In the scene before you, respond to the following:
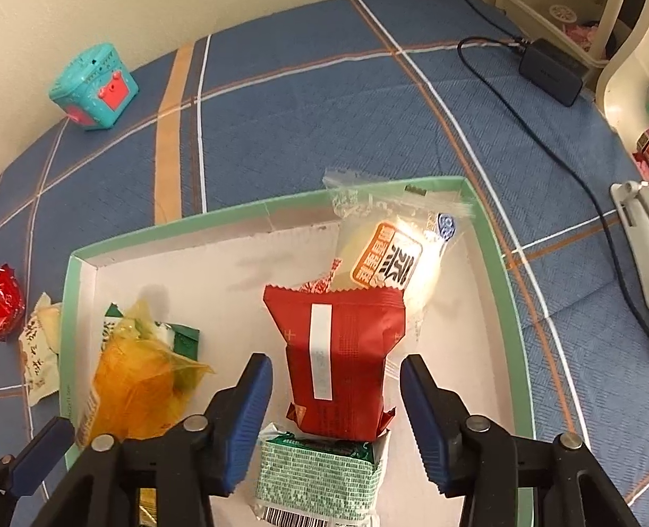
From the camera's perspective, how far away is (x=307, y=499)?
0.13 meters

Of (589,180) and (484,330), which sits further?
(589,180)

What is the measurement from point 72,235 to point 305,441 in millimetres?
276

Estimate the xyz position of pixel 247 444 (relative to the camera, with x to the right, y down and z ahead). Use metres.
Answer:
(-0.022, 0.051, 0.081)

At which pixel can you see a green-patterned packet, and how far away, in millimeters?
(322, 480), 130 millimeters

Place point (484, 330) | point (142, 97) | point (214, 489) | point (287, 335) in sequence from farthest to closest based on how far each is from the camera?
point (142, 97) → point (484, 330) → point (287, 335) → point (214, 489)

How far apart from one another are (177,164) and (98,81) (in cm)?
16.8

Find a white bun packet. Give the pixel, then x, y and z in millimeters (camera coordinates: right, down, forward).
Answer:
(391,262), at (29, 0, 139)

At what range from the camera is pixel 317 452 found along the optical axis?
5.31 inches

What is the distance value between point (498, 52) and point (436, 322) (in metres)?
0.30

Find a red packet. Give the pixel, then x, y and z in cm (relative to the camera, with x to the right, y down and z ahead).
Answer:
(338, 353), at (0.5, 3.5, 12.3)

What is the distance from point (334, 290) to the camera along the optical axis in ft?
0.45

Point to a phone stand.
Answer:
(646, 242)

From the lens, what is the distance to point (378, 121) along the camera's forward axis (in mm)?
233

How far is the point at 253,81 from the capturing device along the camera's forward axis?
268 mm

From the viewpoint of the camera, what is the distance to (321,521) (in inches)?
4.78

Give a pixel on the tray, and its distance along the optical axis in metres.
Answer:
(492, 273), 0.164 metres

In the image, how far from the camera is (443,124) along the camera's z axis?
226 millimetres

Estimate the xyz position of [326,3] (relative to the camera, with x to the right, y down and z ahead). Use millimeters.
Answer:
(0, -340, 327)

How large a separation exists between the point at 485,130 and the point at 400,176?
0.288 ft

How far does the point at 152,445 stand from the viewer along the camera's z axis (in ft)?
0.23

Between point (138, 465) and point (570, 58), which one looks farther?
point (570, 58)
